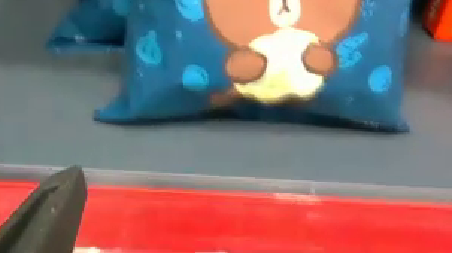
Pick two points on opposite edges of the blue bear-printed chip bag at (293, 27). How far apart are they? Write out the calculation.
Actual size ≈ 16.5 cm
Edges: (127, 22), (406, 31)
Size in pixels = √((406 − 127)² + (31 − 22)²) = 279 px
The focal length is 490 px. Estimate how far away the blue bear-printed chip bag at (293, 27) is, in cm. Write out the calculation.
Depth = focal length × actual size / size in pixels = 490 × 16.5 / 279 = 29.0 cm
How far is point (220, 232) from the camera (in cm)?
28.3
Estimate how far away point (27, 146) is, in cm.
28.6
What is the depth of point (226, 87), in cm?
28.2
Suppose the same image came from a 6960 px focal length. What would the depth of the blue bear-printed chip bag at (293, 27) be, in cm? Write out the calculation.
Depth = focal length × actual size / size in pixels = 6960 × 16.5 / 279 = 411.6 cm
